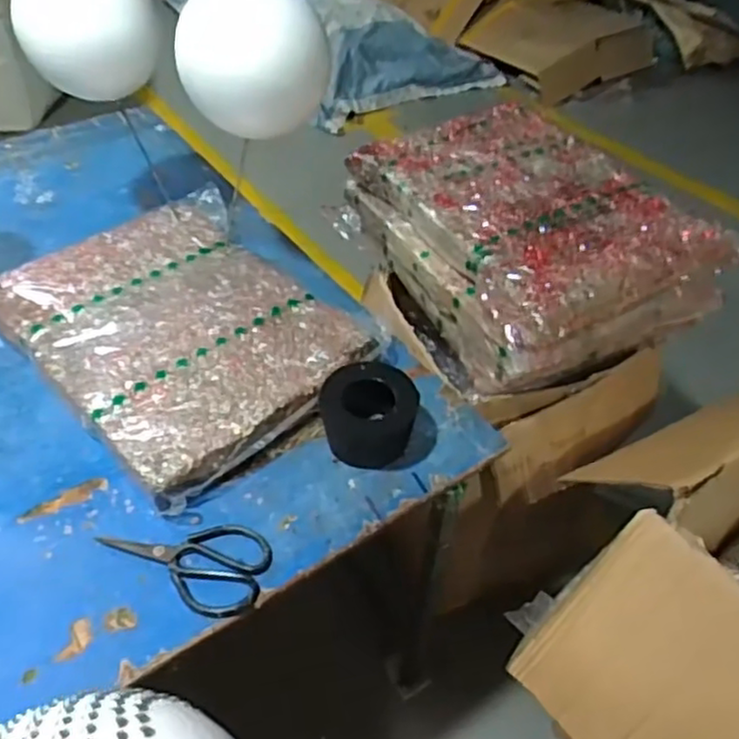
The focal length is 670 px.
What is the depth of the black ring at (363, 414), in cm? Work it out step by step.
Opposite edges: (369, 360), (369, 470)
Real size ~ 13.2 cm
Size in the image = 470 - 360 = 110 px
Distance from the camera = focal length * real size / size in the image = 670 * 13.2 / 110 = 80.4 cm
